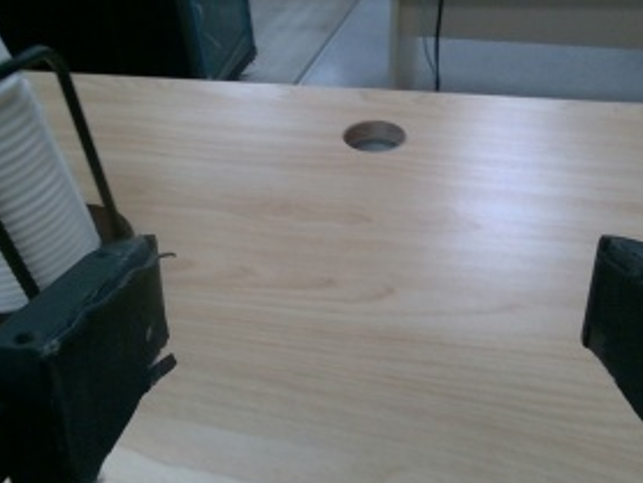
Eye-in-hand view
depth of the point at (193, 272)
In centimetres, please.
29 centimetres, roughly.

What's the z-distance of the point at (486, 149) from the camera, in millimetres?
Roughly 377 millimetres.

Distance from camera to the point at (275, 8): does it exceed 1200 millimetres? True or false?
True.

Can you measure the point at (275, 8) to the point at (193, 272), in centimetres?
About 285 centimetres.

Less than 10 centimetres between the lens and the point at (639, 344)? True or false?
True.

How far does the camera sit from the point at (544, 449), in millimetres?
Estimated at 204 millimetres.

